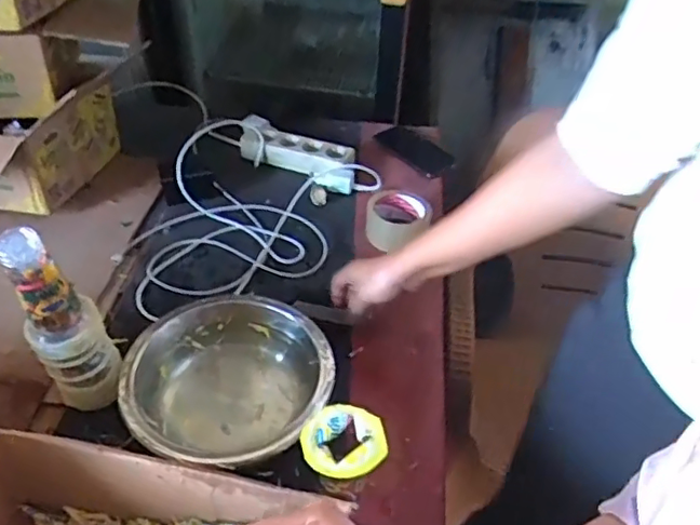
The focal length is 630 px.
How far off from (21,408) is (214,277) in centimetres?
29.5

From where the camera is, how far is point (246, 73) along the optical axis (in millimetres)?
1452

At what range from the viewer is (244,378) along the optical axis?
73.2 cm

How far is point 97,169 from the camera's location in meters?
1.027

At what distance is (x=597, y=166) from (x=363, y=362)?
1.180 feet

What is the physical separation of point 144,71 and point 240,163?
1.269ft

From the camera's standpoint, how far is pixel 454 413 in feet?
3.786

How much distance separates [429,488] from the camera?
0.689 meters

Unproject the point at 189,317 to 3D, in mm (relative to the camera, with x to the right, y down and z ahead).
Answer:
(-194, 66, 757)

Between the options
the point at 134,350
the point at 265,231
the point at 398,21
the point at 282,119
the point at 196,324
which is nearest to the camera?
the point at 134,350

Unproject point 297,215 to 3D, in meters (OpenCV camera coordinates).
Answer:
(-0.081, -0.073, 0.974)

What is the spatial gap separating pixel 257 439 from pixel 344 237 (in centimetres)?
38.8

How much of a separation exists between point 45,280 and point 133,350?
11.8 centimetres

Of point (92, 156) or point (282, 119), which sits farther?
point (282, 119)

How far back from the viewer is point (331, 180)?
1.052 meters

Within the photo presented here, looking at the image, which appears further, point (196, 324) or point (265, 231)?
point (265, 231)

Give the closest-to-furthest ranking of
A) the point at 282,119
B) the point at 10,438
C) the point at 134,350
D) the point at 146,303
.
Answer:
the point at 10,438
the point at 134,350
the point at 146,303
the point at 282,119

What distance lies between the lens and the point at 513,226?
66.6 cm

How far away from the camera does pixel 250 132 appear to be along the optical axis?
3.646ft

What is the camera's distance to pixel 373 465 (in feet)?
1.835

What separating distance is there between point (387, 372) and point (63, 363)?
14.69 inches

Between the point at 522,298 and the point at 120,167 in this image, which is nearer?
the point at 120,167

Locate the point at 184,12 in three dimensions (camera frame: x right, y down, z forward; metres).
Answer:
(-0.341, -0.515, 1.292)
